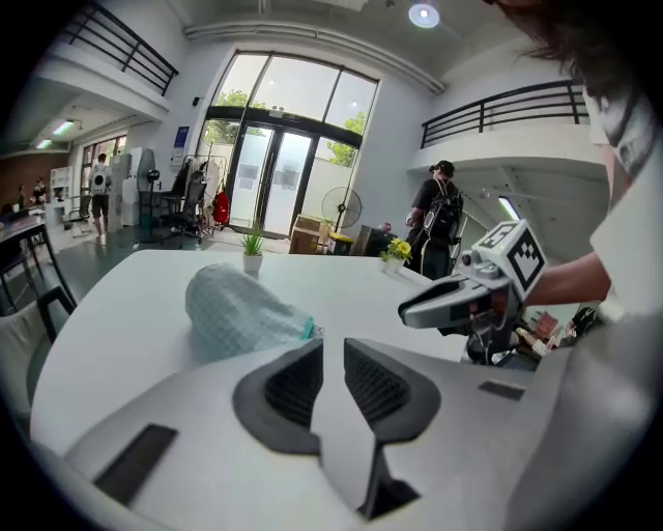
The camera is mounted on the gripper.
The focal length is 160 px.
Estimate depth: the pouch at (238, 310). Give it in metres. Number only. 0.181
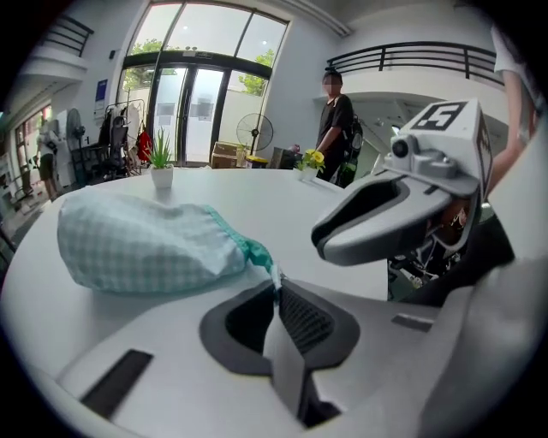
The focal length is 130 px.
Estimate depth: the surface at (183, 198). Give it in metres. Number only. 0.229
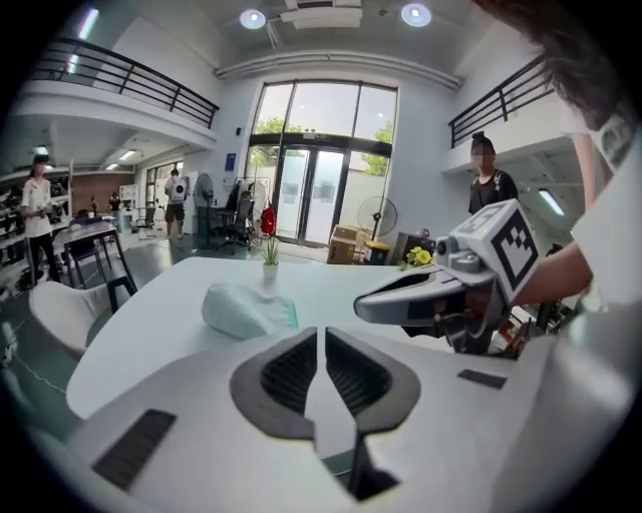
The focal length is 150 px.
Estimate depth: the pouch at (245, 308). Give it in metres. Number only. 0.259
